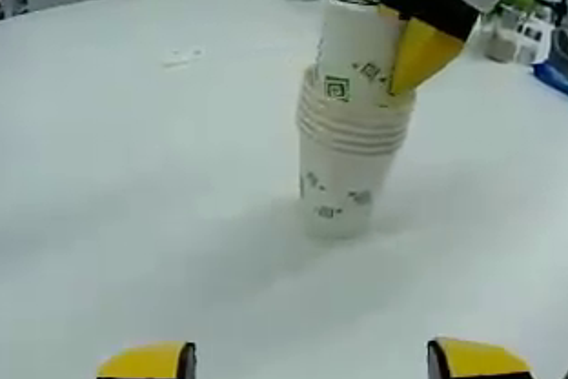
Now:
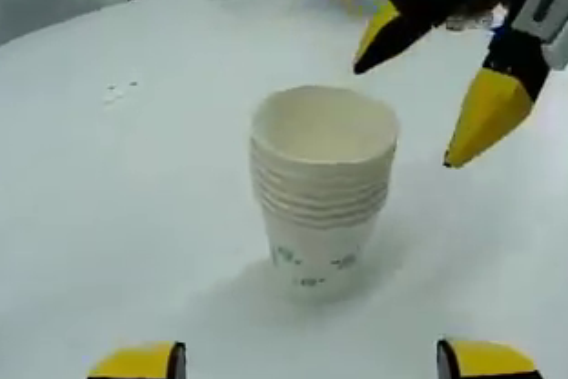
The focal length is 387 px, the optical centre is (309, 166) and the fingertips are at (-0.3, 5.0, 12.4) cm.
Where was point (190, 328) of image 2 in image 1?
[210, 254]
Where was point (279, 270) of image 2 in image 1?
[304, 200]
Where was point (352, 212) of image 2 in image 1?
[374, 144]
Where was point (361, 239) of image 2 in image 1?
[379, 176]
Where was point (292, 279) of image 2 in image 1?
[313, 208]
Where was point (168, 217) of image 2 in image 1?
[210, 160]
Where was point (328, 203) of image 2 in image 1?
[356, 130]
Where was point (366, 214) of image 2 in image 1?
[385, 149]
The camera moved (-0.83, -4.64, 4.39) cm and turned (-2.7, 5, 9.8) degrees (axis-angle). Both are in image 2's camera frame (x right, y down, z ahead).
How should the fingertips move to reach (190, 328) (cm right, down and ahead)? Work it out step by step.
In image 1: (210, 254)
Lens distortion: too large to triangulate
Estimated depth ≈ 21.6 cm
Right of the camera ≈ -7.4 cm
Down from the camera ≈ 10.1 cm
Offset = (right, down, depth) - fingertips = (-7.4, 10.1, 21.6) - (-0.3, 5.0, 12.4) = (-7.1, 5.1, 9.2) cm
Would closing now pinch that exact spot? no
